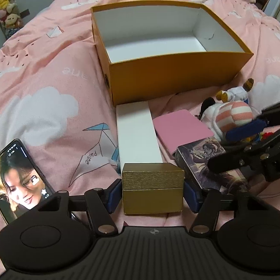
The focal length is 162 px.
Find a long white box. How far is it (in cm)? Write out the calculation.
Pixel: (137, 133)
Opposite edges: (117, 138), (154, 130)
Size in pixels = √((154 − 117)² + (138 − 130)²) = 38 px
True size ≈ 5.9 cm
Distance = focal length × true size / size in pixels = 162 × 5.9 / 38 = 25.2 cm
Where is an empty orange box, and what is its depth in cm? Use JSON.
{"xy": [175, 71], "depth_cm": 24.2}
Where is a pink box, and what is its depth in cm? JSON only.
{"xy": [181, 129], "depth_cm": 25.8}
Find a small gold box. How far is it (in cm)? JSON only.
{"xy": [153, 189], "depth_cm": 12.9}
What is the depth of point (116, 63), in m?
0.18
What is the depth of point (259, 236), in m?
0.05
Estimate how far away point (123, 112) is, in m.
0.27
